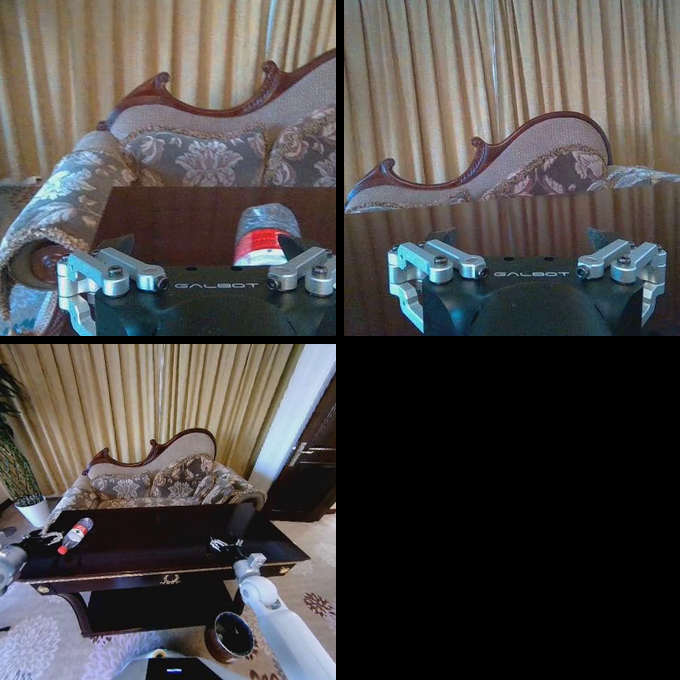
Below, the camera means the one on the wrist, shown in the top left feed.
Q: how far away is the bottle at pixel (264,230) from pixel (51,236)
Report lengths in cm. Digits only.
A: 62.1
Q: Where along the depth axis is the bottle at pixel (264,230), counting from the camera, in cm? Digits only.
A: 27.8
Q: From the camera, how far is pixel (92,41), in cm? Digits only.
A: 198.0
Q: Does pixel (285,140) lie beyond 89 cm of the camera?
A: Yes
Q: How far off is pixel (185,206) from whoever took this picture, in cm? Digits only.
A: 43.9
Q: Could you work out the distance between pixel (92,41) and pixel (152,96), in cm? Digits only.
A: 71.5
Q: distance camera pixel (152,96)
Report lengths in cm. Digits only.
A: 158.0
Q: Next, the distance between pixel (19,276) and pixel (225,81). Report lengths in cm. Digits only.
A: 172.5
